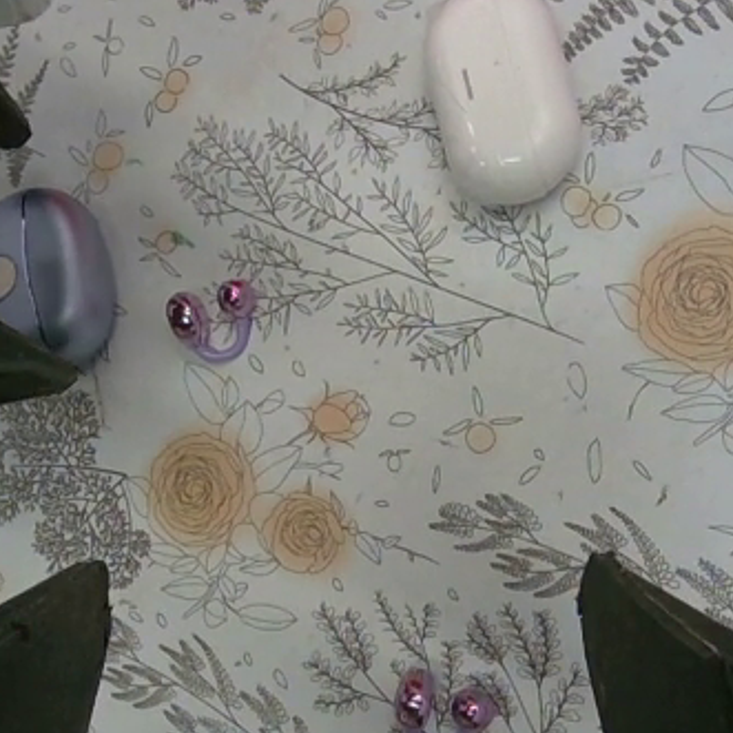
Question: Estimate the distance from the fingertips to the charging case at [497, 69]. Answer in a sentence.
Answer: The charging case at [497, 69] lies roughly 7 in from the fingertips.

